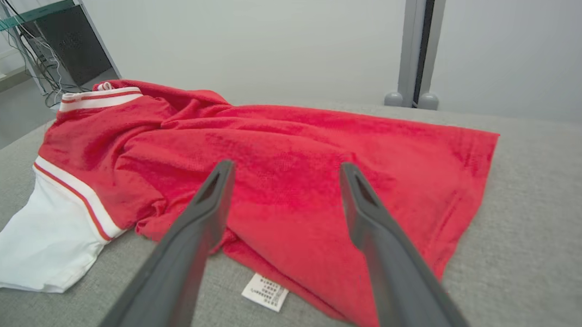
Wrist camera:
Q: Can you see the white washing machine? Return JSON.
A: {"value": false}
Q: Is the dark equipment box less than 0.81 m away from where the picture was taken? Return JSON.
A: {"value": false}
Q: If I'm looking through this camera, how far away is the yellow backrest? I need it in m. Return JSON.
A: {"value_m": null}
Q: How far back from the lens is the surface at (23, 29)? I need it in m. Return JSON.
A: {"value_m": 1.50}
